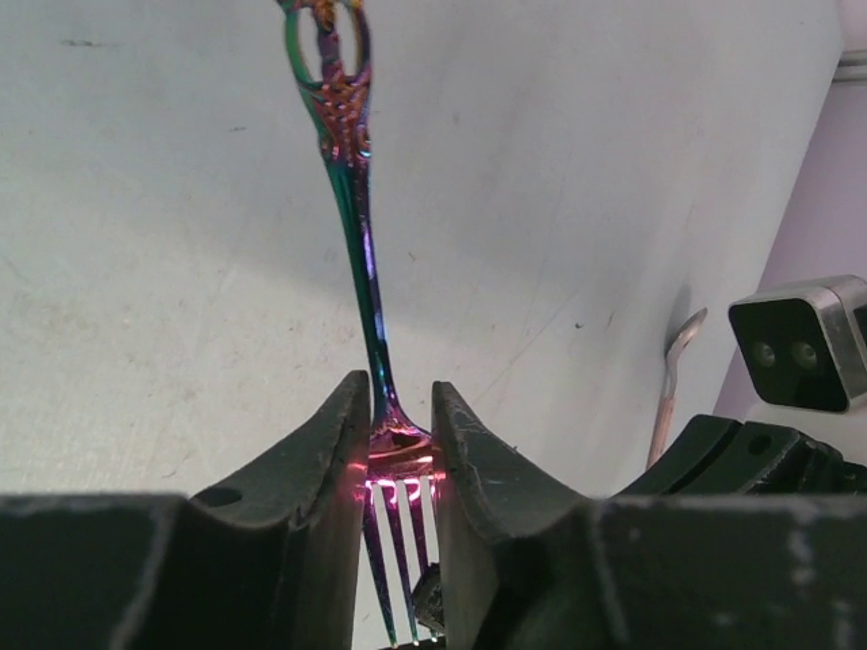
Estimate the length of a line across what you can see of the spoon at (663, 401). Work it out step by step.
Real span ~ 15.2 cm
Edges: (647, 455), (691, 315)
Span in the image = sqrt((691 - 647)**2 + (455 - 315)**2) = 147 px
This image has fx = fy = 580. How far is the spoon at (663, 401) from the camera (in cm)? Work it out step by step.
Distance from the camera = focal length * real span / span in the image = 580 * 15.2 / 147 = 60.0 cm
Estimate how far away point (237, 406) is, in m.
0.27
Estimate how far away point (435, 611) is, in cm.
16.6
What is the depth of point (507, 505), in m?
0.07
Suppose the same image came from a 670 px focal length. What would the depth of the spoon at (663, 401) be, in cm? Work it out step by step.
Distance from the camera = focal length * real span / span in the image = 670 * 15.2 / 147 = 69.3 cm
